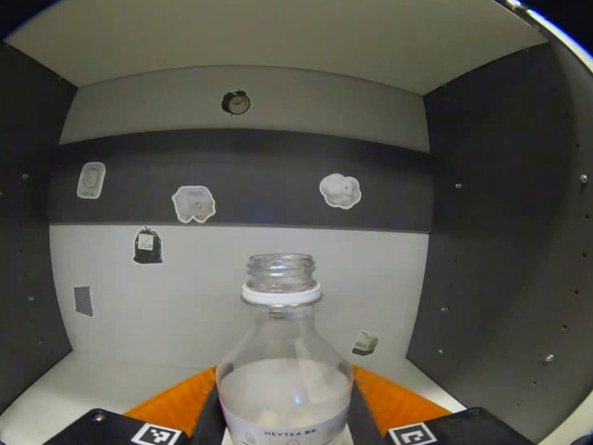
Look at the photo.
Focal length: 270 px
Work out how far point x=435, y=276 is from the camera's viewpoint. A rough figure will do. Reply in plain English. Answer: Its depth is about 28 cm.
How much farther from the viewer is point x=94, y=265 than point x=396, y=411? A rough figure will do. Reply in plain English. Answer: 16 cm farther.
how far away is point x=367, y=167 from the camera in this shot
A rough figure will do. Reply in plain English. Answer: Around 29 cm.
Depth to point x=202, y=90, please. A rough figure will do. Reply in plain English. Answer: Its depth is about 26 cm.
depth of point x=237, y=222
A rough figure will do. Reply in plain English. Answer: The depth is 27 cm.
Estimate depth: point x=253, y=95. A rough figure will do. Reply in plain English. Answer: 27 cm.
